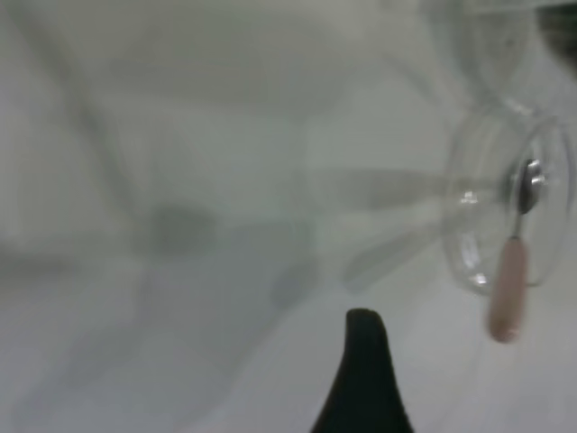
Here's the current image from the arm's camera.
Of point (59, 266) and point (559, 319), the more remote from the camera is point (559, 319).
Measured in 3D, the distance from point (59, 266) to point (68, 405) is 3.3 cm.
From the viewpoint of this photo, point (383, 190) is 20.7 cm away.
